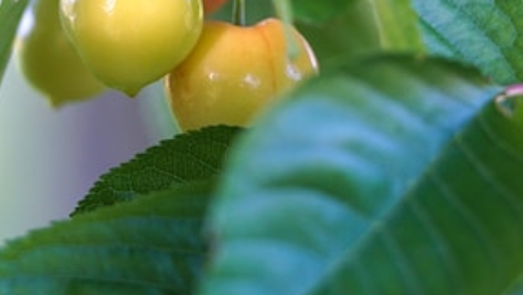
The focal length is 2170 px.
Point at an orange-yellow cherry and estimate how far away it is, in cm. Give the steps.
Position in the image: (236, 72)
Edges: (170, 105), (306, 41)
Apparent size = √((306 - 170)² + (105 - 41)²) = 150 px
Physical size ≈ 2.0 cm
Depth = focal length × physical size / apparent size = 2170 × 2.0 / 150 = 28.9 cm
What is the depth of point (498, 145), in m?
0.23
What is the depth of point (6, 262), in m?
0.25
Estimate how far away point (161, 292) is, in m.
0.25
